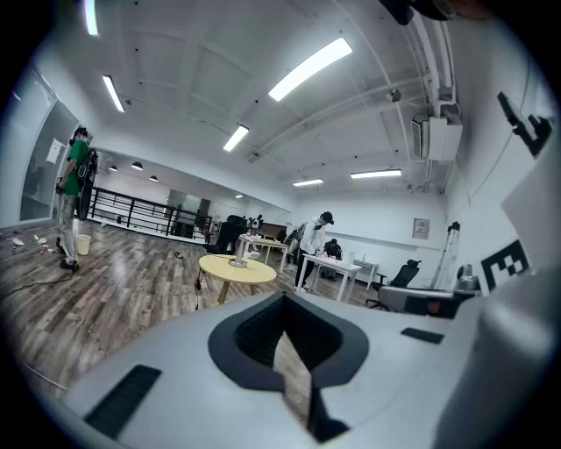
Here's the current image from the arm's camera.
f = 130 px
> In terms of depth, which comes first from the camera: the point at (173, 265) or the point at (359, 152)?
the point at (173, 265)
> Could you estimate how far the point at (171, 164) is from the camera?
approximately 3.09m
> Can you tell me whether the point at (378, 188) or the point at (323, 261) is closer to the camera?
the point at (323, 261)
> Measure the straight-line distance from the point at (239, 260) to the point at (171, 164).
approximately 4.25m
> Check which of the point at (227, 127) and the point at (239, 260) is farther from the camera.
the point at (227, 127)
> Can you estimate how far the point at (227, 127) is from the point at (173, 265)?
approximately 3.73m
